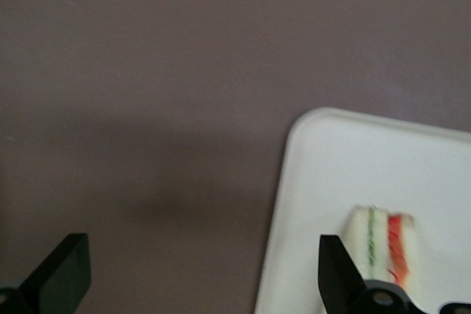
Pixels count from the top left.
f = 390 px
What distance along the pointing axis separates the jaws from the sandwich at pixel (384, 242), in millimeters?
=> 143 mm.
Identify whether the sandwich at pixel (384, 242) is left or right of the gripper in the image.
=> Right.
